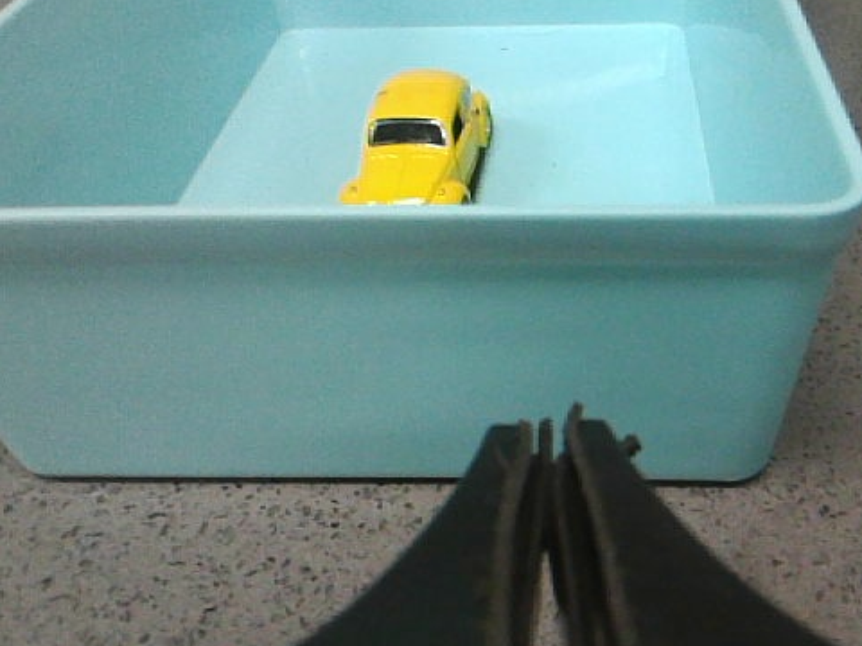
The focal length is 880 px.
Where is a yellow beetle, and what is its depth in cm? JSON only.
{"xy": [430, 126], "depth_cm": 33.5}
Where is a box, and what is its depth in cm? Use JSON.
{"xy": [187, 314], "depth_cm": 20.7}
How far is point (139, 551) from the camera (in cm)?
24.3
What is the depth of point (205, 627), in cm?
22.5
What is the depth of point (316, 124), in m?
0.412
